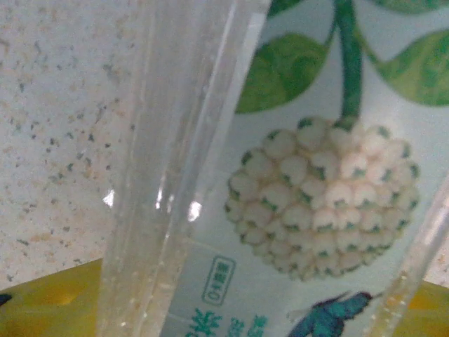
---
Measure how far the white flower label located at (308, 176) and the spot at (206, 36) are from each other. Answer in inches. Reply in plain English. The estimated distance from the spot at (206, 36) to the white flower label located at (308, 176) is 2.4 inches.
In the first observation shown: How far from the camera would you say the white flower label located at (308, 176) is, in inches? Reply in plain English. The depth at the white flower label located at (308, 176) is 2.0 inches.
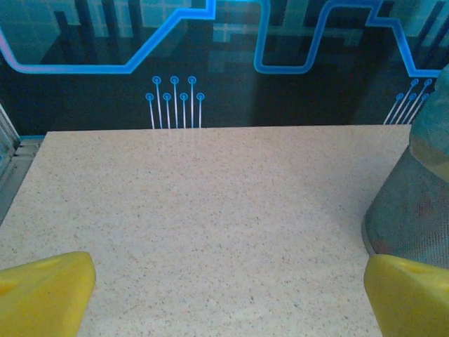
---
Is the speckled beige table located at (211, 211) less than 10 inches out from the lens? No
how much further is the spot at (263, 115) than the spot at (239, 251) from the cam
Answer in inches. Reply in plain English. From the camera, the spot at (263, 115) is more distant than the spot at (239, 251) by 8.7 inches.
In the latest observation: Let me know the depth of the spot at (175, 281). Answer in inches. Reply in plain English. The z-distance from the camera to the spot at (175, 281) is 15.9 inches.
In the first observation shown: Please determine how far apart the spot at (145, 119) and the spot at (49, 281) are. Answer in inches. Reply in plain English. The direct distance between the spot at (145, 119) and the spot at (49, 281) works out to 2.1 inches.
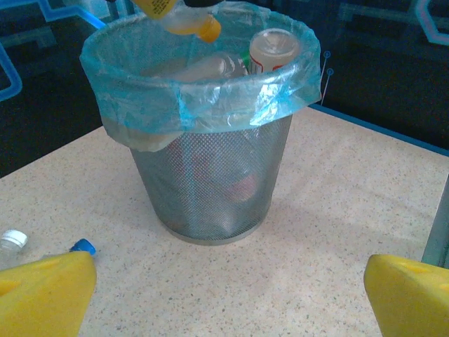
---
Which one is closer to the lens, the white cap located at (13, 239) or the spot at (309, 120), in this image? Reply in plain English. Looking at the white cap located at (13, 239) and the spot at (309, 120), the camera sits closer to the white cap located at (13, 239).
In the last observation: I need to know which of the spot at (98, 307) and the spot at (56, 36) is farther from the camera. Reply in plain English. Between the spot at (98, 307) and the spot at (56, 36), the more distant from the lens is the spot at (56, 36).
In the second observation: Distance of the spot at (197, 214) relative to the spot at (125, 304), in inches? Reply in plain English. Between the spot at (125, 304) and the spot at (197, 214), the distance is 7.0 inches.
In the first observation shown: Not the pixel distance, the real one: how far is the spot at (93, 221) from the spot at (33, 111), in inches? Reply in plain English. A string stretched from the spot at (93, 221) to the spot at (33, 111) would measure 1.7 inches.
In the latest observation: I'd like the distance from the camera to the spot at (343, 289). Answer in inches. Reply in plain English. The distance between the lens and the spot at (343, 289) is 15.0 inches.
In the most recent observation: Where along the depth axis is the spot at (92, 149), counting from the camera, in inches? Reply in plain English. Along the camera's viewing axis, the spot at (92, 149) is 24.2 inches out.
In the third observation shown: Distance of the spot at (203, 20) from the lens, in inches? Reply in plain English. The spot at (203, 20) is at a depth of 13.0 inches.
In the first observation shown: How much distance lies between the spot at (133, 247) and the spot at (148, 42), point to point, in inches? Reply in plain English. In the real scene, the spot at (133, 247) and the spot at (148, 42) are separated by 2.9 inches, point to point.
